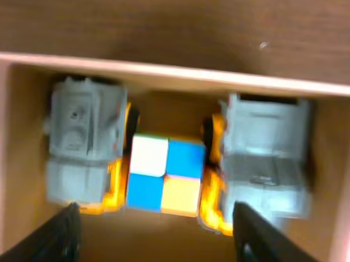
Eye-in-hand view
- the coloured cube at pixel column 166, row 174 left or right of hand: Right.
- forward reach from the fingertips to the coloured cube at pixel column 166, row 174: 6.7 centimeters.
